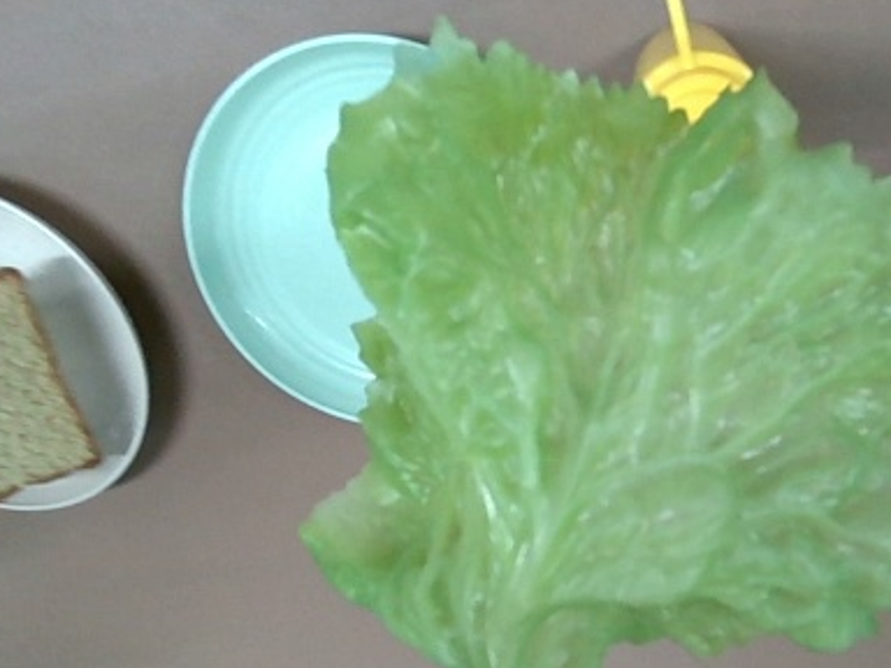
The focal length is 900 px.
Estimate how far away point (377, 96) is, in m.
0.132
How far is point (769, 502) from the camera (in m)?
0.138
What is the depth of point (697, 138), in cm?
13.0
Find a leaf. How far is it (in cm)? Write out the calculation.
Location: (653, 390)
Opposite edges: (364, 102), (851, 643)
Size in pixels = sqrt((851 - 364)^2 + (643 - 102)^2) = 728 px
Physical size ≈ 11.2 cm
Distance = focal length * physical size / size in pixels = 900 * 11.2 / 728 = 13.8 cm
